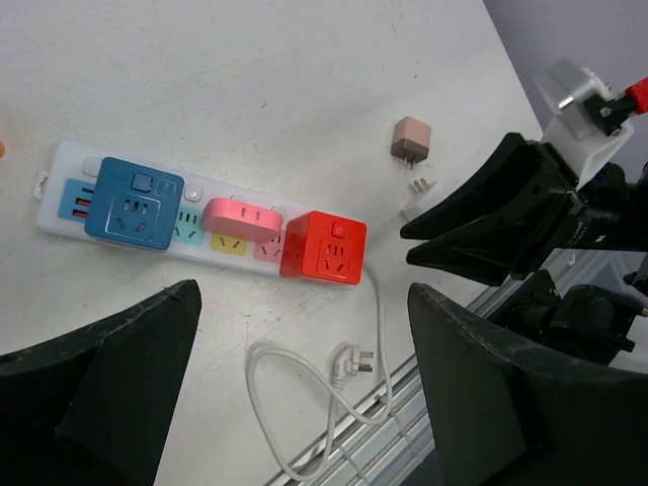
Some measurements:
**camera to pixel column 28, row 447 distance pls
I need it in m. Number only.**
0.066

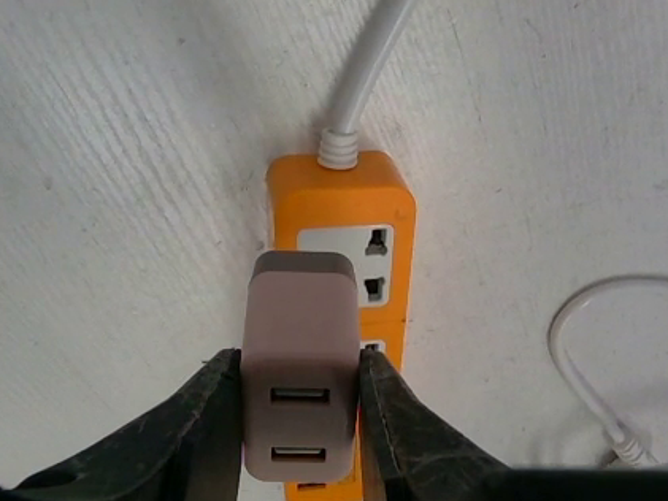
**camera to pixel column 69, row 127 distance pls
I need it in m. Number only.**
0.212

